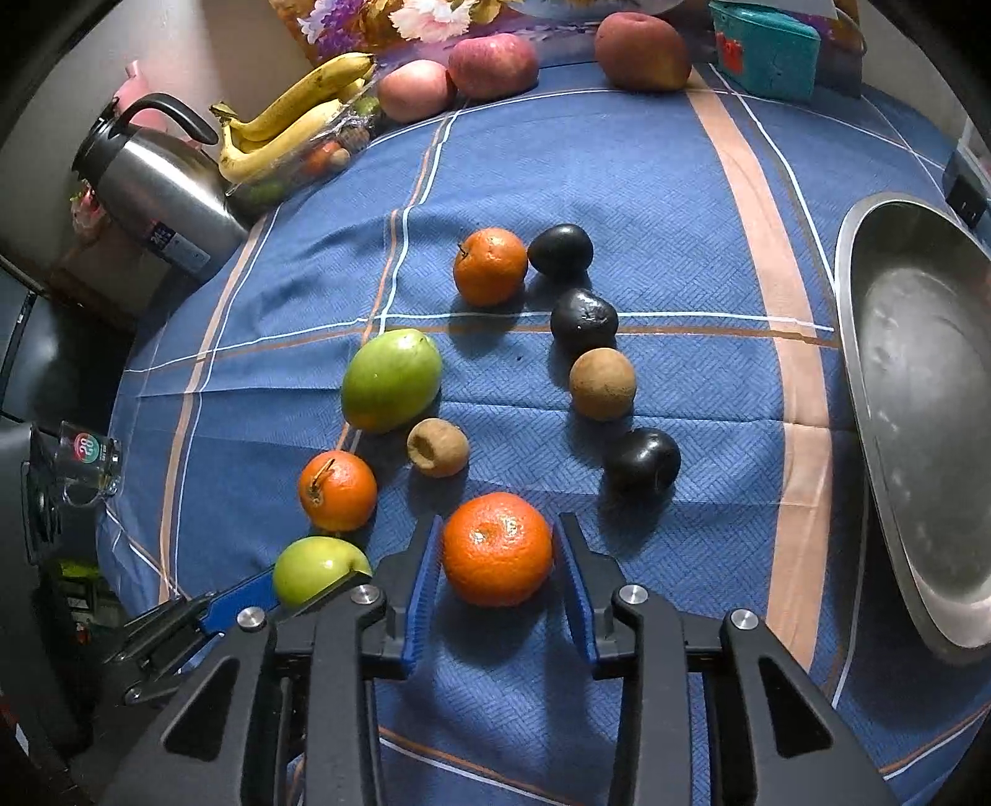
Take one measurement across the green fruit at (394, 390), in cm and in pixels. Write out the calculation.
True span: about 3.8 cm
Edges: (368, 342), (410, 419)
Span in pixels = sqrt((410 - 368)^2 + (419 - 342)^2) = 88 px
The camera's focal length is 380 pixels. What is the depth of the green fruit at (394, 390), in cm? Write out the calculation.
Depth = focal length * true span / span in pixels = 380 * 3.8 / 88 = 16.4 cm
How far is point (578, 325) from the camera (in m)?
0.142
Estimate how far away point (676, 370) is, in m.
0.141
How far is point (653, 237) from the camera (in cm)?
15.6
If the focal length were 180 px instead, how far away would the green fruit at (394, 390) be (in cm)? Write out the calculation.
Depth = focal length * true span / span in pixels = 180 * 3.8 / 88 = 7.8 cm
